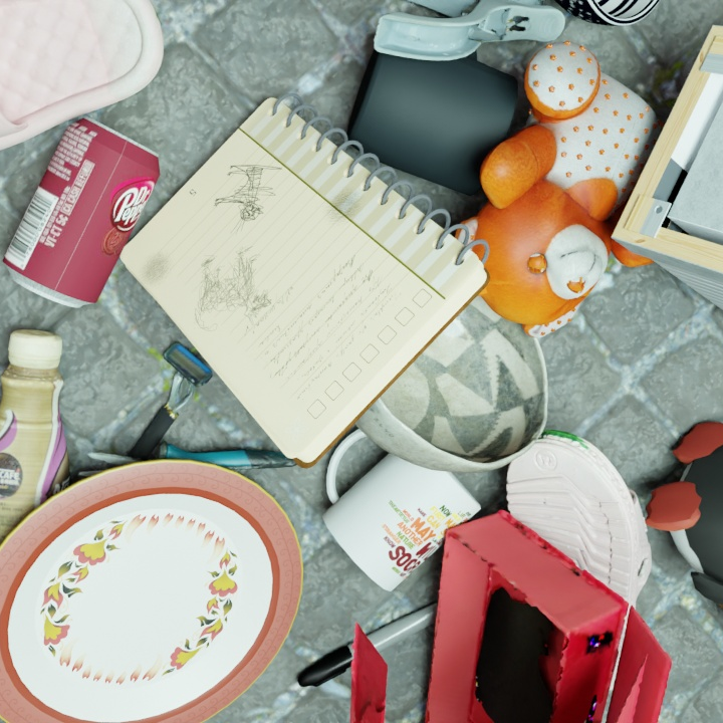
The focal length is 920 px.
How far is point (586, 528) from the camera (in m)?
0.666
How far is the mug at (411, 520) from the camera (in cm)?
67.7
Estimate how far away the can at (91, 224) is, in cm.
60.3
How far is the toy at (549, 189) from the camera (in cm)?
60.5
